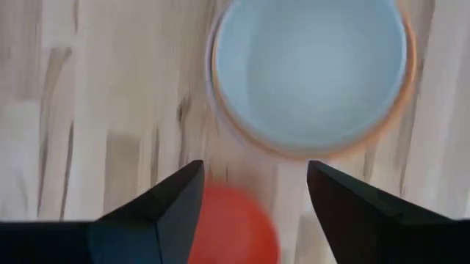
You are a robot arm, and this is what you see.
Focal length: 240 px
The vertical component of the red bowl near <234, 227>'s offset from the gripper axis, in the wrist image, is 16.8 centimeters down.
In the photo, the red bowl near <234, 227> is found to the left of the gripper.
The forward distance from the fingertips along the gripper's pointing direction to the red bowl near <234, 227> is 14.9 centimeters.
